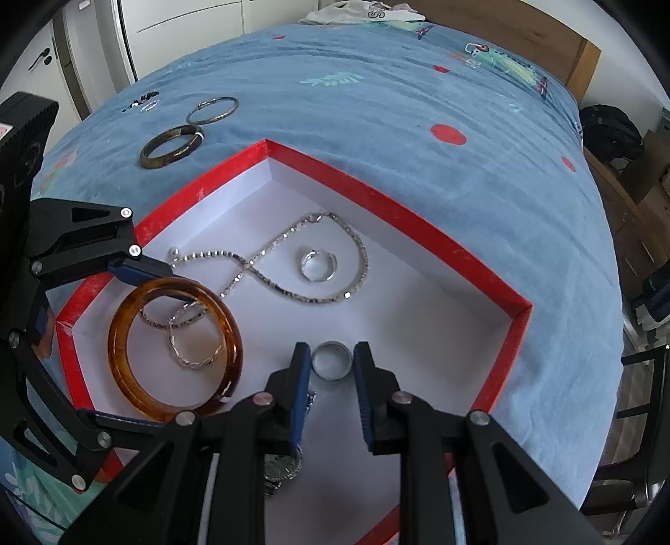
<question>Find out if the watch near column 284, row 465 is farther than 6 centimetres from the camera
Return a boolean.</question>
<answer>True</answer>
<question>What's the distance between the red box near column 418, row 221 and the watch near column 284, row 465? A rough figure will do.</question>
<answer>14 centimetres.</answer>
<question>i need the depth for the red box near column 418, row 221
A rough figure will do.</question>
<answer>12 centimetres.</answer>
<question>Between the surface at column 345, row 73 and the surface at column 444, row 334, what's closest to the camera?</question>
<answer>The surface at column 444, row 334.</answer>
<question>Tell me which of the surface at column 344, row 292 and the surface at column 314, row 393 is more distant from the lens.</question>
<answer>The surface at column 344, row 292.</answer>
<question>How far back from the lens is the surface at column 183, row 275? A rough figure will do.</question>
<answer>15 centimetres.</answer>
